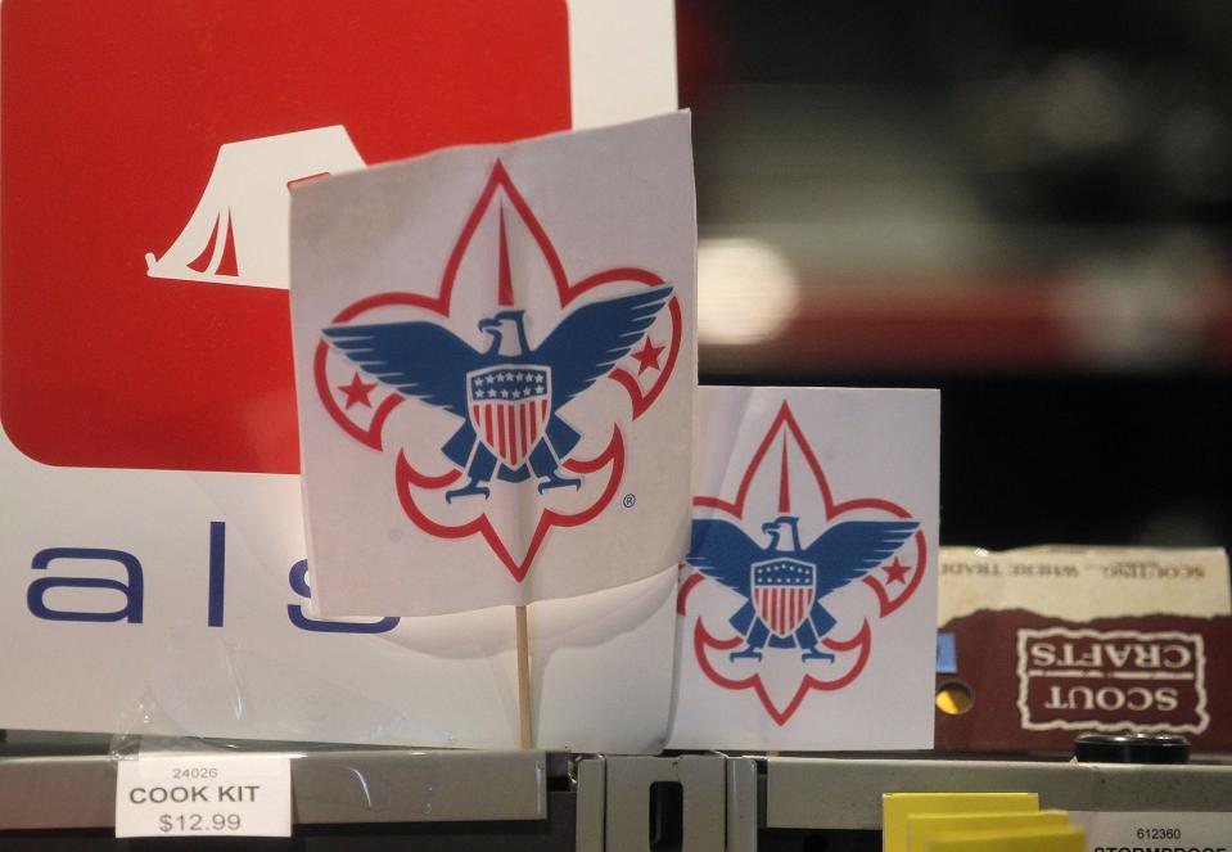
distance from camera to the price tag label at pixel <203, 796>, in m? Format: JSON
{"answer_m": 0.758}
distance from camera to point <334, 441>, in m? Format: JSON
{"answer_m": 0.771}
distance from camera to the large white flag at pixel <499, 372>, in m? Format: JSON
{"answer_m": 0.774}
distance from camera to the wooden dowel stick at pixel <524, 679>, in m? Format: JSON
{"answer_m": 0.800}
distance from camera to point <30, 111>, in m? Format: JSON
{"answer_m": 0.827}
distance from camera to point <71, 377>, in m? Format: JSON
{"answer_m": 0.818}
